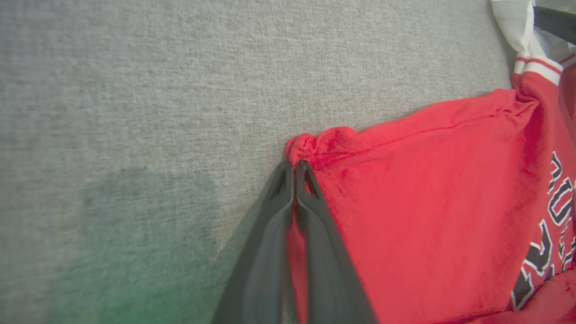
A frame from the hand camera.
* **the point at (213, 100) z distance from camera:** 82mm
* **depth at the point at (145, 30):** 75mm
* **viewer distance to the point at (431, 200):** 117mm
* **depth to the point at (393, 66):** 126mm
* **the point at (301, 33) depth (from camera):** 103mm
